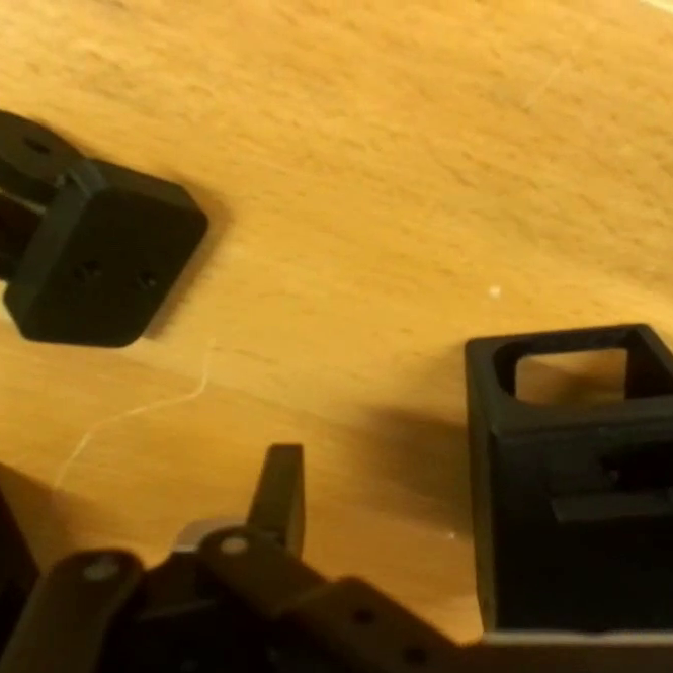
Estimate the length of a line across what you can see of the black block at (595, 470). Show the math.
Actual span ≈ 6.8 cm
Opposite edges: (590, 329), (602, 630)
Span in pixels = √((602 - 590)² + (630 - 329)²) = 301 px
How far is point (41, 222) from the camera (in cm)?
14.5
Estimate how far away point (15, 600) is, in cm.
20.0
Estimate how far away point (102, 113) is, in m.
0.158
